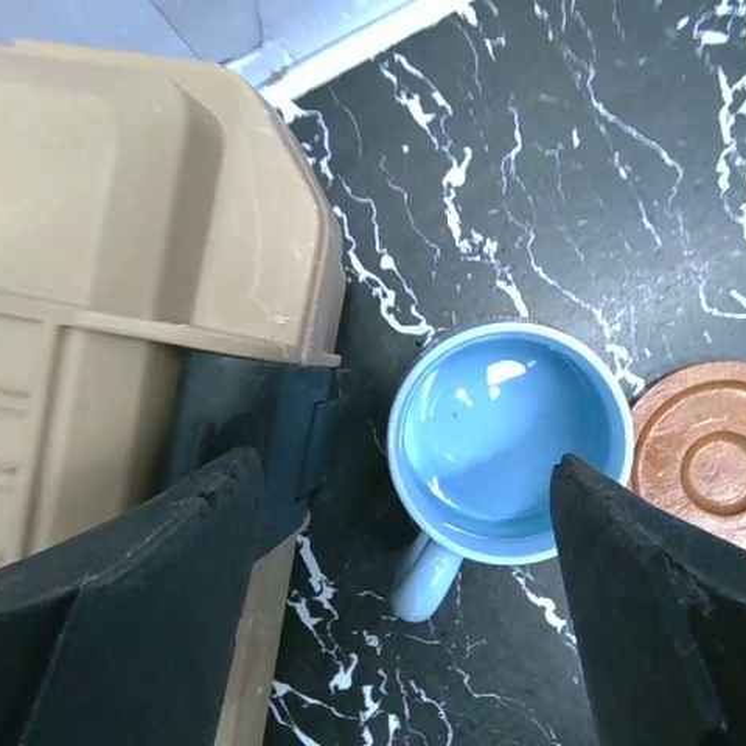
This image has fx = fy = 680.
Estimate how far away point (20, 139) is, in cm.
14.0
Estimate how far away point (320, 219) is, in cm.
17.1
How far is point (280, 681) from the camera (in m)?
0.355
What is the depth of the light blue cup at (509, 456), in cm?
24.9
